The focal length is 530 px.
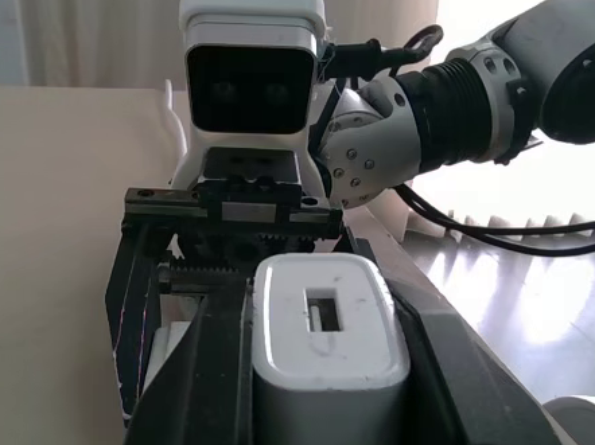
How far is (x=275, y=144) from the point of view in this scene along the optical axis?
0.206 meters

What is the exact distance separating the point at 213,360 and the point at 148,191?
0.134 m

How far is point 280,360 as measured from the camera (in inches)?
2.82

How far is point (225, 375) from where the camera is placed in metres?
0.065

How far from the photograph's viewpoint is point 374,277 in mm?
89

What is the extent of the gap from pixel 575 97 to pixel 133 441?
0.284 meters

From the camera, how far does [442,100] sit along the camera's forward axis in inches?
11.31

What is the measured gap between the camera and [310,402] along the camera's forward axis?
69mm

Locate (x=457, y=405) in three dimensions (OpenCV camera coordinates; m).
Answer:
(0.018, 0.021, 0.061)

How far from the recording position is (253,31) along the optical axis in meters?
0.165

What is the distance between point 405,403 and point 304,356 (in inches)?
0.59

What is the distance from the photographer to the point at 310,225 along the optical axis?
0.192 meters

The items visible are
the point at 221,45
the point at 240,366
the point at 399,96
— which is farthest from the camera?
the point at 399,96

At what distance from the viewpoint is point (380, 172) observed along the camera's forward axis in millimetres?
297

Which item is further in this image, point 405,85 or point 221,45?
point 405,85

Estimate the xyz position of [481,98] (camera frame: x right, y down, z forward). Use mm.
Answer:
(94, -63, 285)

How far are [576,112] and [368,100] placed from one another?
10.5 cm

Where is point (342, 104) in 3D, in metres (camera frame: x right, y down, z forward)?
(0.023, -0.061, 0.281)

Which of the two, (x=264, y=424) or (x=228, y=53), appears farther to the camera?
(x=228, y=53)

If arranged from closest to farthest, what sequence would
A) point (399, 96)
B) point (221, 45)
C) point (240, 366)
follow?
point (240, 366) → point (221, 45) → point (399, 96)

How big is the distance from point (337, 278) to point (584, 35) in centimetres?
24.8

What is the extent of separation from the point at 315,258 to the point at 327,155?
0.193 metres

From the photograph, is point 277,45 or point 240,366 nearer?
point 240,366
